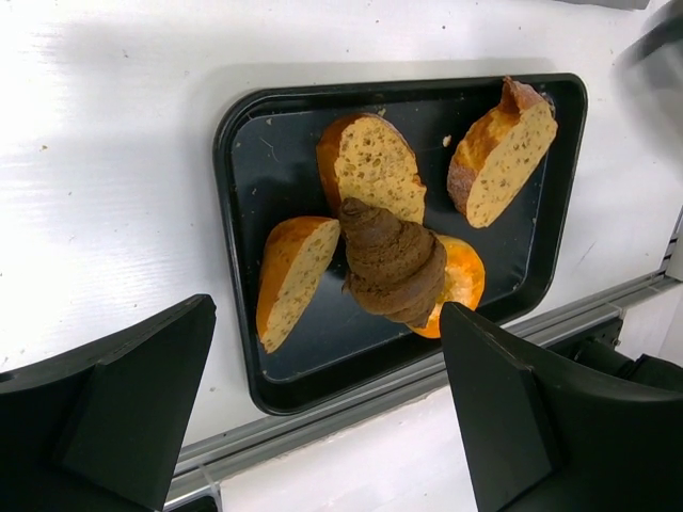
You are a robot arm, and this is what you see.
### Whether the slice at x=302, y=242 is to the gripper's right. Write 1 for yes and 0 for no.
0

### How far away from the fingertips is the tray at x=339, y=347? [cm] Spell it out.
twenty-two centimetres

### If the gripper moves 6.6 centimetres in the direction it points, is it still short of the slice at x=302, y=242, or not? Write 1 for yes and 0 for no.
1

